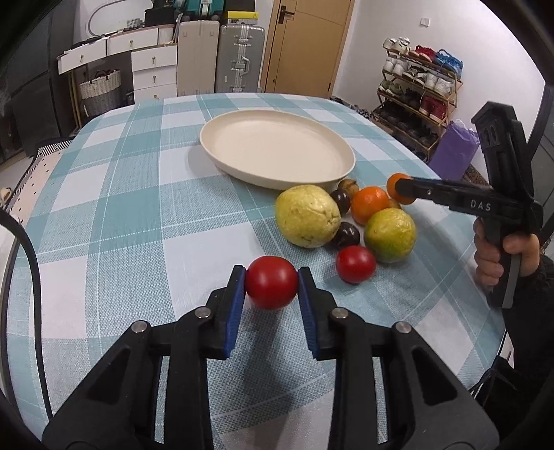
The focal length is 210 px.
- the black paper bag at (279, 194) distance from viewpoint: Not in this picture
- more distant of the big yellow guava at (307, 215) / point (180, 220): Point (180, 220)
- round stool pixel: Can't see any round stool
- pixel of the green-yellow guava: (390, 234)
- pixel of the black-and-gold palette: No black-and-gold palette in this image
